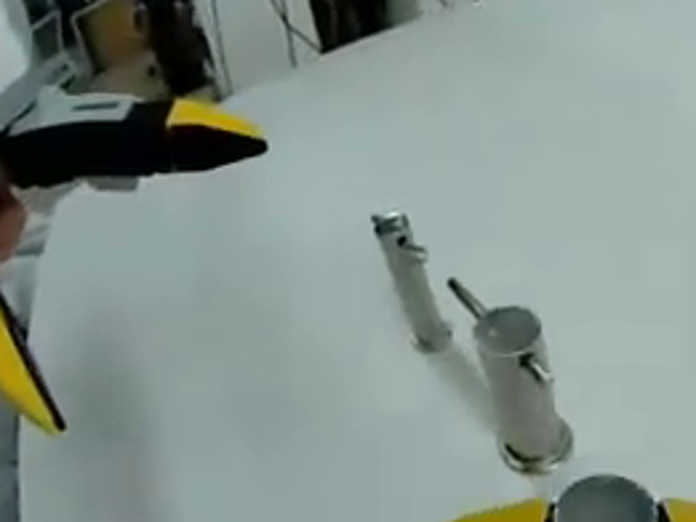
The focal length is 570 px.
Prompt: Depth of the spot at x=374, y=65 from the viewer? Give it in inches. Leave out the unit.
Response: 21.3

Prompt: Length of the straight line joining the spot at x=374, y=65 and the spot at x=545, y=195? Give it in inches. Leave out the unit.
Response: 11.8

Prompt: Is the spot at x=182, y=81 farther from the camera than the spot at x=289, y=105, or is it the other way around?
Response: spot at x=182, y=81

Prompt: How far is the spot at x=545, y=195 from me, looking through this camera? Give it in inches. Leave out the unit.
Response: 11.7

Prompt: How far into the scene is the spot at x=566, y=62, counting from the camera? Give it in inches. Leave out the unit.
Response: 16.8

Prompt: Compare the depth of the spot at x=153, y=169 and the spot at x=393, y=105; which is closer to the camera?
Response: spot at x=153, y=169

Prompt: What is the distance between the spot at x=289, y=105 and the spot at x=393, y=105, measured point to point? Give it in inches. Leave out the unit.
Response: 4.8

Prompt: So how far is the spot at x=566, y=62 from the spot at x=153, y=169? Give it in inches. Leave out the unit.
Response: 13.6

